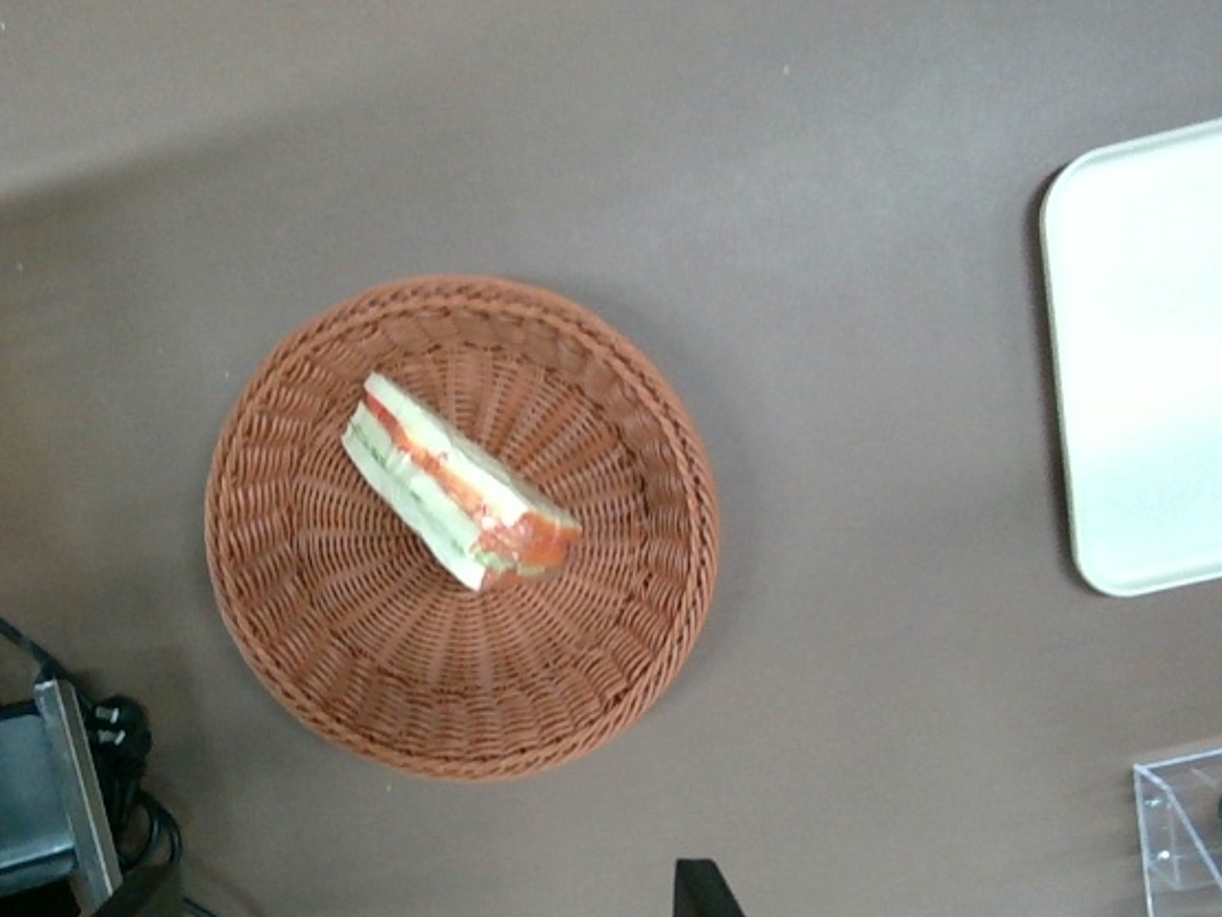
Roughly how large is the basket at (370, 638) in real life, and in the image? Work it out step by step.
Actual size ≈ 29.1 cm
Edge pixels: (205, 528), (717, 528)
Size in the image = 717 - 205 = 512 px
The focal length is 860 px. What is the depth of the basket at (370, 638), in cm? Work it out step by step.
Distance from the camera = focal length × actual size / size in the image = 860 × 29.1 / 512 = 48.9 cm
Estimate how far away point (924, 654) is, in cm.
55.0
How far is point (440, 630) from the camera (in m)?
0.537
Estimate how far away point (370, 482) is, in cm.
47.1
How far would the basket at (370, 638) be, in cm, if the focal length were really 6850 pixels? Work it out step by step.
Distance from the camera = focal length × actual size / size in the image = 6850 × 29.1 / 512 = 389.3 cm
